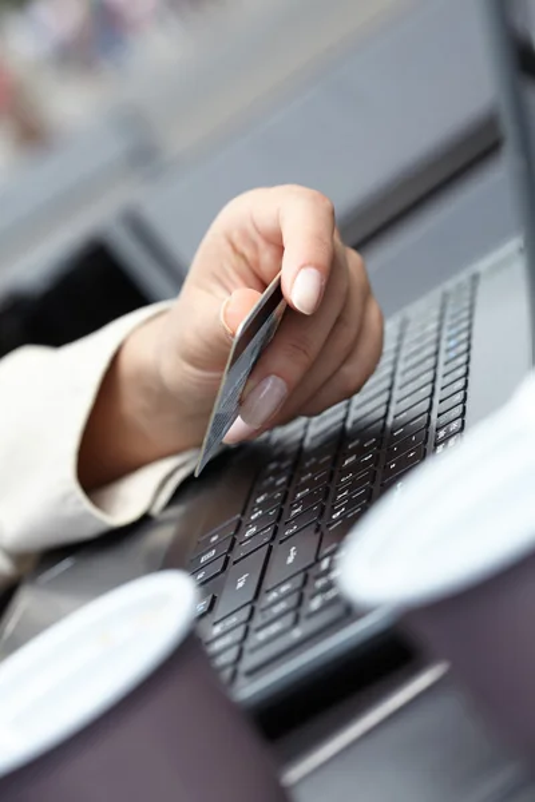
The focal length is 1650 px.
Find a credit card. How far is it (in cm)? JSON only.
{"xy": [241, 365], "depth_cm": 66.0}
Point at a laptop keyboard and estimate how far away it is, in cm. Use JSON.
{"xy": [329, 491], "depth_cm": 70.3}
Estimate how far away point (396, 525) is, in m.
0.46
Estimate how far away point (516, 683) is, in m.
0.46
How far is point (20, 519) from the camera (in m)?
0.89
